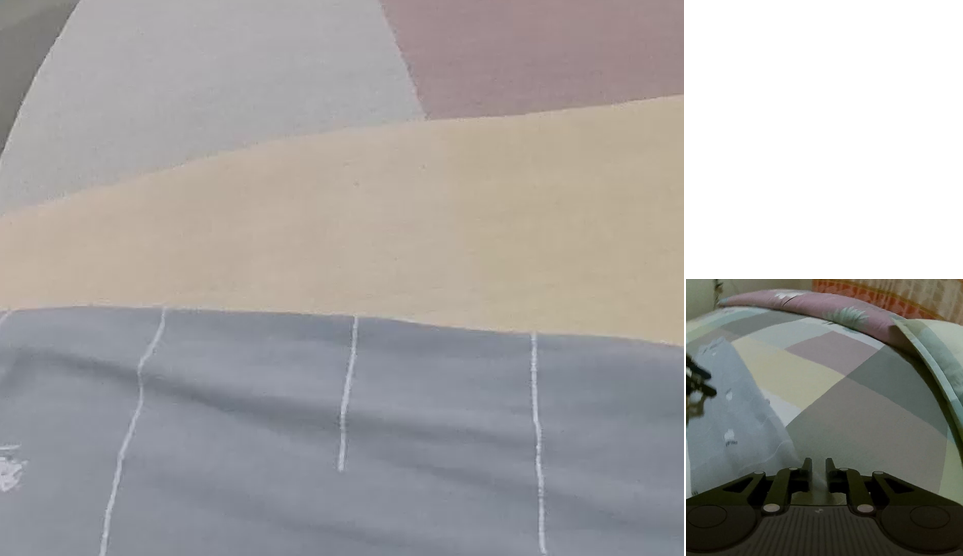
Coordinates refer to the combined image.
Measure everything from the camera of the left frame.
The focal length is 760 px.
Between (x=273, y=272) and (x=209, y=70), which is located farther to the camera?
(x=209, y=70)

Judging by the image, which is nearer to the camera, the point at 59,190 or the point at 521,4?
the point at 59,190

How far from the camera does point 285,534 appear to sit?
158 mm

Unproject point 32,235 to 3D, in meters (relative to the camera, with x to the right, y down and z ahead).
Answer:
(-0.109, -0.019, 0.254)

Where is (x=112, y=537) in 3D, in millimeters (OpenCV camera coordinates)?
(-55, 57, 162)

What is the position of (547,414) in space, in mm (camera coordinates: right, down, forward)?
(49, 32, 174)

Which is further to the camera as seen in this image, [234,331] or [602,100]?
[602,100]

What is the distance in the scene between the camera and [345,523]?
0.159 m

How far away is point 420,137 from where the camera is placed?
26.2 centimetres

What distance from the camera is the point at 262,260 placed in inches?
8.88

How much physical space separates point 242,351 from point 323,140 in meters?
0.099

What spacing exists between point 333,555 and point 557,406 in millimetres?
65

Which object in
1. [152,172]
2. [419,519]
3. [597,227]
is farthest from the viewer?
[152,172]

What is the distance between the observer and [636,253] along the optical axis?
21.0 centimetres

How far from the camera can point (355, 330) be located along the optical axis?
200mm

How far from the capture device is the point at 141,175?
0.882 ft

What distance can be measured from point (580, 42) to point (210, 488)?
0.243 metres

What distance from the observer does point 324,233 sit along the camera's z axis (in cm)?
23.1

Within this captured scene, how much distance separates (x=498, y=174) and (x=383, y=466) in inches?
4.53

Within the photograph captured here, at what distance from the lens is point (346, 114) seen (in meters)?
0.279

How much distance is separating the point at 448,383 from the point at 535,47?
184 mm

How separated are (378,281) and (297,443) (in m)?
0.057

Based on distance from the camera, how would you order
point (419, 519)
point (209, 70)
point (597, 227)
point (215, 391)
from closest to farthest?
point (419, 519) < point (215, 391) < point (597, 227) < point (209, 70)
